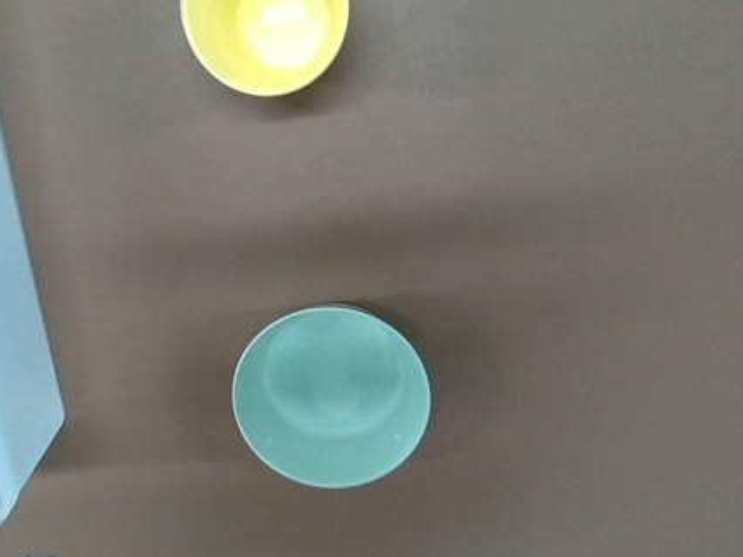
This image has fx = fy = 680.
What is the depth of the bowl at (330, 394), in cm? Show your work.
True span ≈ 12.6 cm
Edges: (232, 396), (430, 396)
Apparent span = 430 − 232 = 198 px
Depth = focal length × true span / apparent span = 680 × 12.6 / 198 = 43.3 cm
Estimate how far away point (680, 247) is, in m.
0.413
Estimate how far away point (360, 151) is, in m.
0.409
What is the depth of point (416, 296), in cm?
43.5
